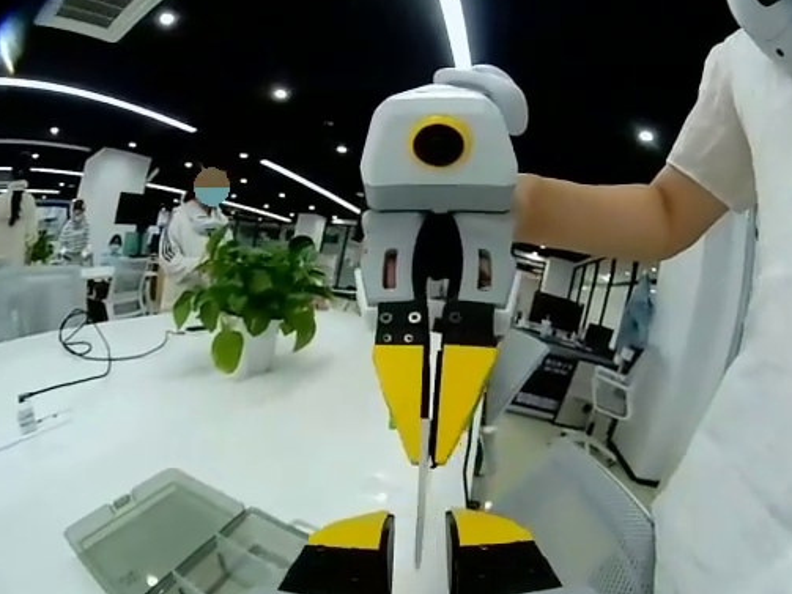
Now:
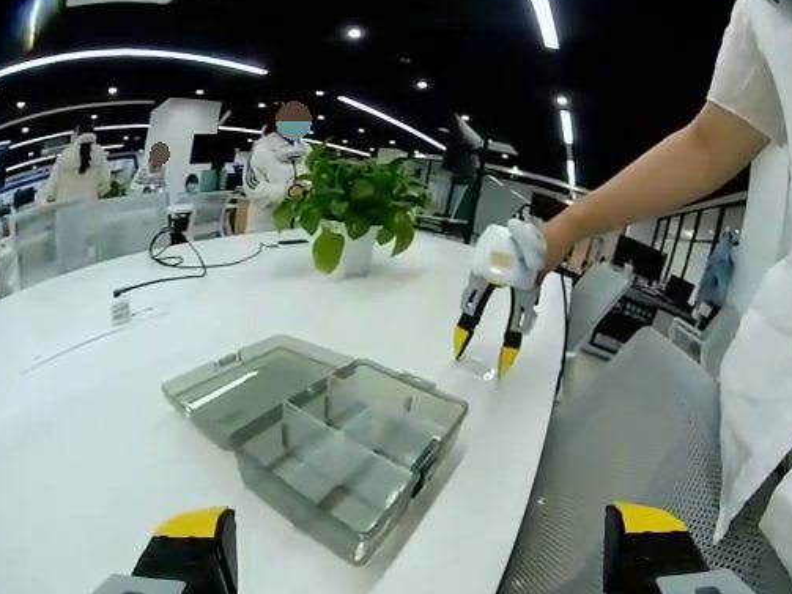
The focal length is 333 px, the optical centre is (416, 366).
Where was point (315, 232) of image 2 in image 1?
[215, 328]
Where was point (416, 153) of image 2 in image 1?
[334, 219]
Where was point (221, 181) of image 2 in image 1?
[143, 245]
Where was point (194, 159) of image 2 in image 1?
[119, 220]
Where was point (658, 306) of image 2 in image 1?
[579, 358]
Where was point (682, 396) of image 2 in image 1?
[605, 529]
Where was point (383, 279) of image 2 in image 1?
[287, 374]
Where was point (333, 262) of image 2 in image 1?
[232, 362]
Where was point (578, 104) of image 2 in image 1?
hidden
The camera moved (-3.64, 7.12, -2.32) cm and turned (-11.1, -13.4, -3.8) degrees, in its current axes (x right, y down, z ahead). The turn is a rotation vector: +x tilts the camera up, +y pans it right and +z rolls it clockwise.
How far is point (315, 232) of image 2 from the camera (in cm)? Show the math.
Same point in image 1: (215, 328)
Lens distortion: too large to triangulate
Estimated depth: about 66.6 cm
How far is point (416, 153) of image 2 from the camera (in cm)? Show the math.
Same point in image 1: (334, 219)
Lens distortion: too large to triangulate
Estimated depth: about 490.4 cm
